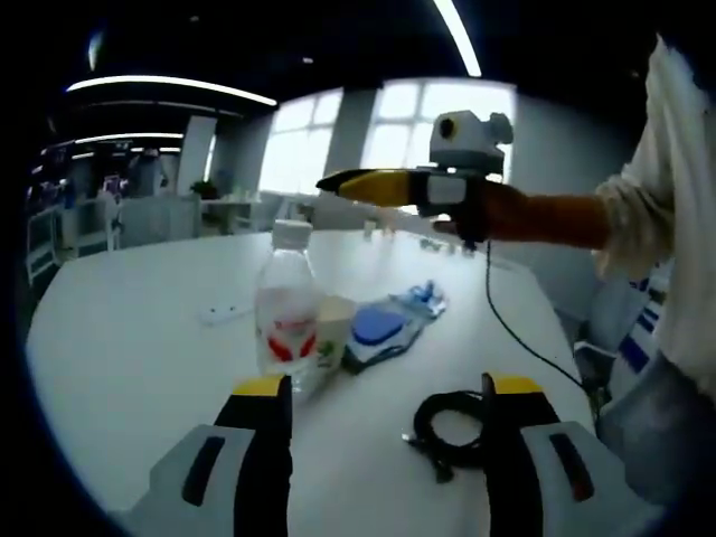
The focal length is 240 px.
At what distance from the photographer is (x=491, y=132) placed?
18.7cm

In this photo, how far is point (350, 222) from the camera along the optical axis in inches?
115.71

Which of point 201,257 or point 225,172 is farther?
point 225,172

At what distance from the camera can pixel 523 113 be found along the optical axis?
5.498 feet

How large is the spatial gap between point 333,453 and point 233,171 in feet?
19.041

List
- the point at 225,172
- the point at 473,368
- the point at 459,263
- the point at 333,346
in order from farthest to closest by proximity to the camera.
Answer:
the point at 225,172 → the point at 459,263 → the point at 473,368 → the point at 333,346

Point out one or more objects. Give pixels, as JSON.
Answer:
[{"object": "tabletop", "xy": [134, 335]}]

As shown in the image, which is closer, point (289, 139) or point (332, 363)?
point (332, 363)

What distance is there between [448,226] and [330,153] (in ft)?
10.571

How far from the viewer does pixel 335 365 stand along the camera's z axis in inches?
10.47

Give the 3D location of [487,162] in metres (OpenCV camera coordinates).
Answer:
(0.102, -0.108, 0.192)

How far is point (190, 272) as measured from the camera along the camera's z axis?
42.9cm

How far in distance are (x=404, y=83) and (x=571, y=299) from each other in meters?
3.102

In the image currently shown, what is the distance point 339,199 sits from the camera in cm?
298.3

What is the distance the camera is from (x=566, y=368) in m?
0.338

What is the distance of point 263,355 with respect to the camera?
18.1 centimetres

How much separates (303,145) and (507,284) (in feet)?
11.524

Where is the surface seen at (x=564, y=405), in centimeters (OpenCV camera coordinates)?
(28.0, 19.7, 23.9)
